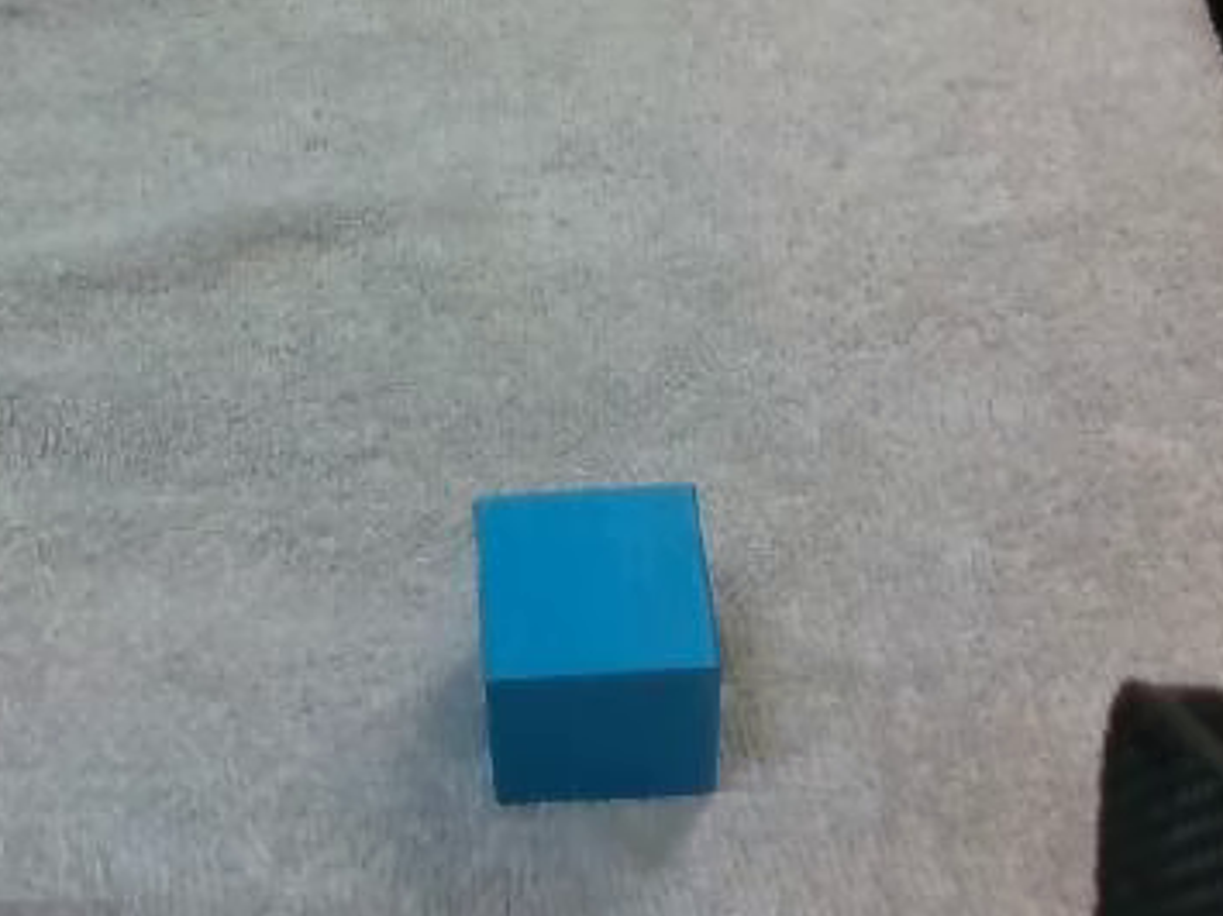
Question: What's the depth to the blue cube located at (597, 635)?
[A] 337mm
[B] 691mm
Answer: [A]

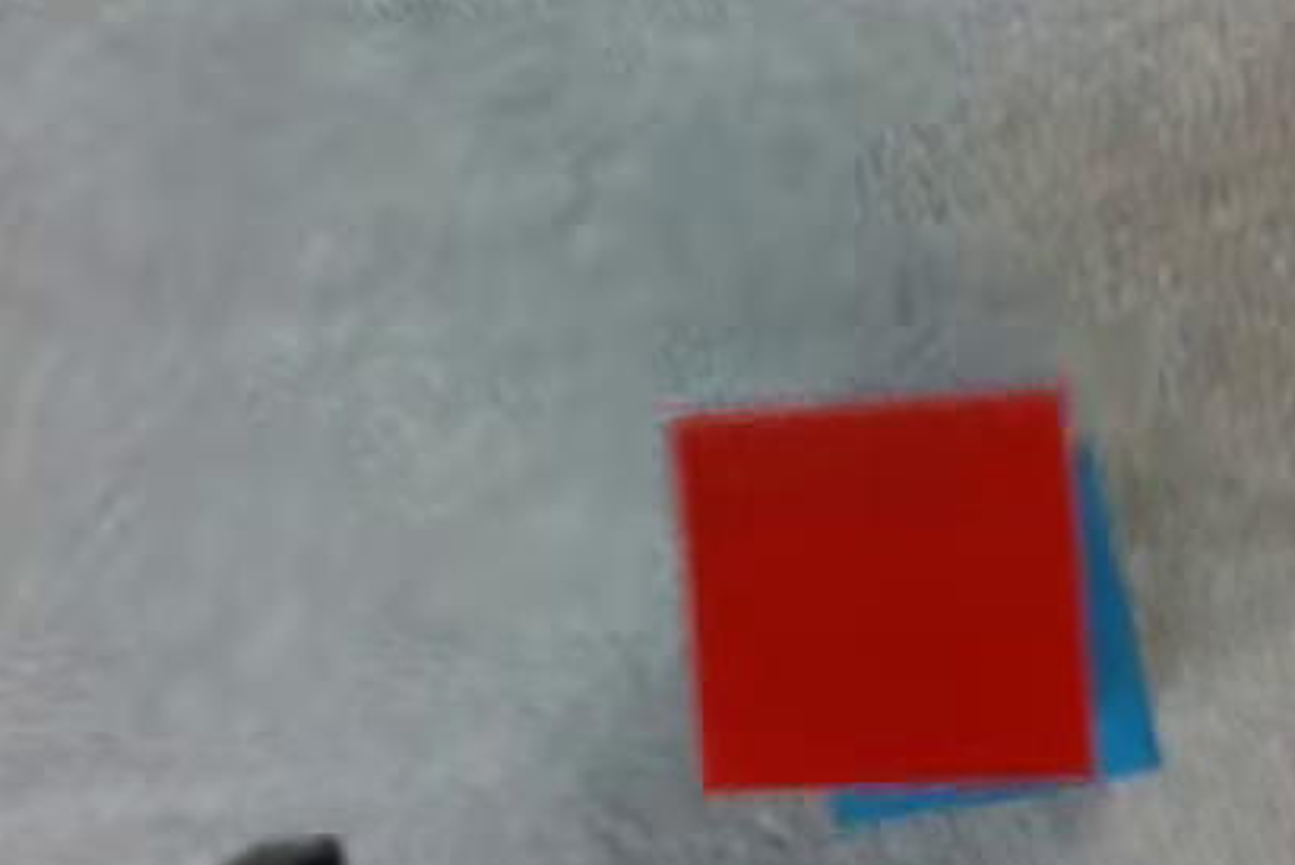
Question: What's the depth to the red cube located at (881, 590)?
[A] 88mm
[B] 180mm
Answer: [B]

